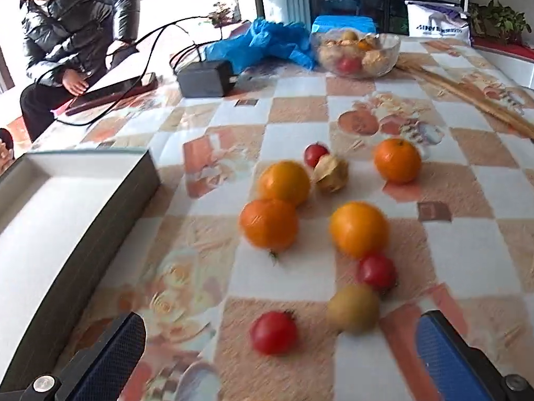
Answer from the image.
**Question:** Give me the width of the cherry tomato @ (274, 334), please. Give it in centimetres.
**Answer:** About 2 cm.

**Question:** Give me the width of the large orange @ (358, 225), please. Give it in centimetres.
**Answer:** About 3 cm.

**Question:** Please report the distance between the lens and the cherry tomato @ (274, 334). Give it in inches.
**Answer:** About 6 in.

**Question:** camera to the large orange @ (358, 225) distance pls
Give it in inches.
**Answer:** About 7 in.

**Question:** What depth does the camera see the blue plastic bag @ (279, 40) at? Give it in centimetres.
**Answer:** About 42 cm.

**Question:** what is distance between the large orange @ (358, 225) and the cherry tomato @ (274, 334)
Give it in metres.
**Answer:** About 0.07 m.

